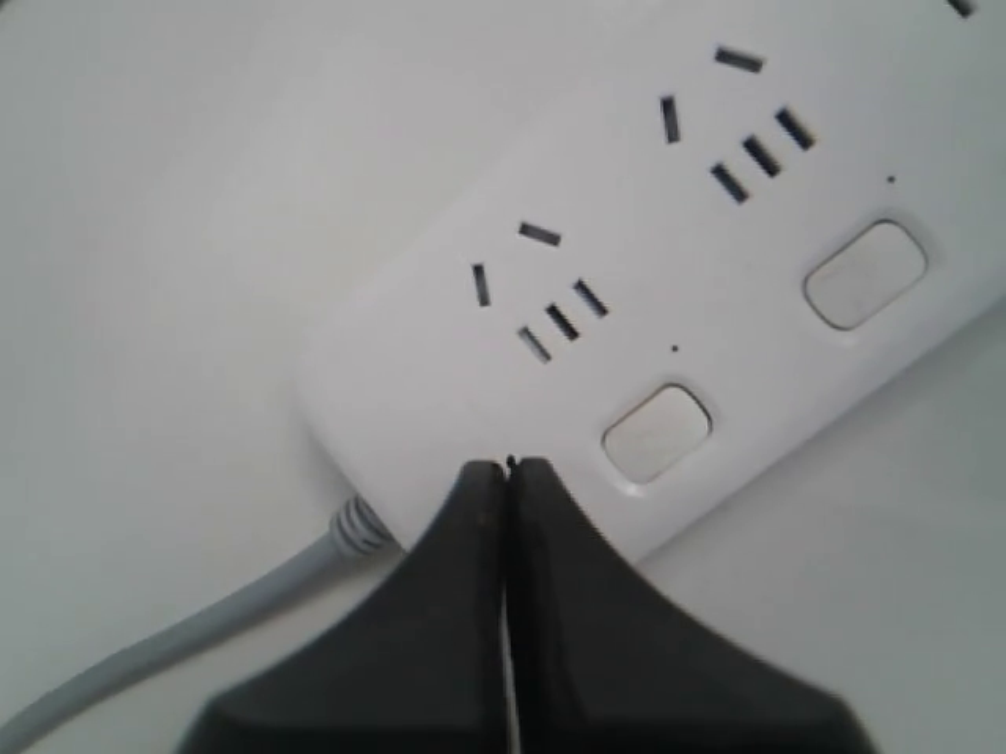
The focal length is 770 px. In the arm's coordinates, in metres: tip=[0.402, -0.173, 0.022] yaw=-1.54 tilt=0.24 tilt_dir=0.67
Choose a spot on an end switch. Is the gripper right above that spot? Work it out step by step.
End switch: at (657, 434)
Spot straight below the gripper: (536, 465)
Offset right in the picture ≈ 0.022 m
Offset up in the picture ≈ 0.015 m
Picture right, in the arm's axes = (cos(yaw), sin(yaw)) = (cos(-1.54), sin(-1.54)) = (0.031, -1.000)
Picture up, in the arm's axes = (-sin(yaw), cos(yaw)) = (1.000, 0.031)
Move = offset right × picture right + offset up × picture up = 0.022 × (0.031, -1.000) + 0.015 × (1.000, 0.031) = (0.016, -0.022) m
New position = tip + move = (0.402, -0.173) + (0.016, -0.022) = (0.418, -0.195) m
Distance to move = √(0.016² + (-0.022)²) = 0.027 m
Lined up (within 0.02 m)? 0.027 ≥ 0.02, so no
